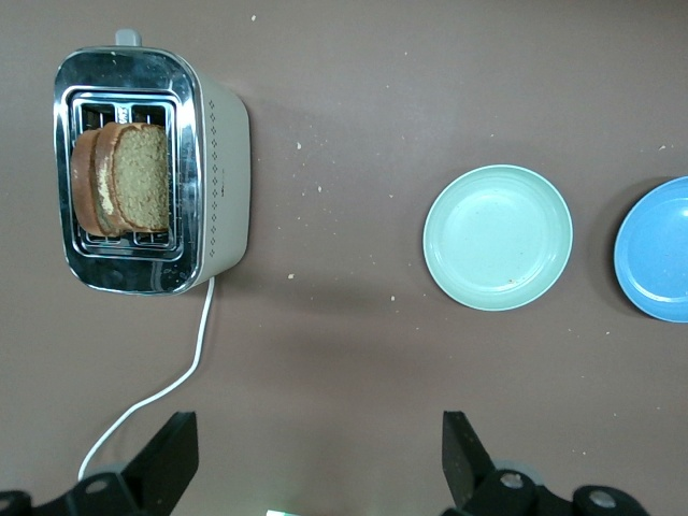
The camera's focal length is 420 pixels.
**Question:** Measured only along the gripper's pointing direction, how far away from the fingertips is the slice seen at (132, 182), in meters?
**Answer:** 0.25

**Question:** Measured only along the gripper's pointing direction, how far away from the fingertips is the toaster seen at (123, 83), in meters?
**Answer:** 0.26

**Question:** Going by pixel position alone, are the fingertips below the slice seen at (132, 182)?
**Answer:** yes

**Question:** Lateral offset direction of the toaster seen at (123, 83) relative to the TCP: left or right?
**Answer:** left

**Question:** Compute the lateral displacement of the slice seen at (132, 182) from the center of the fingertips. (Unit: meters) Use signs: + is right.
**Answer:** -0.20

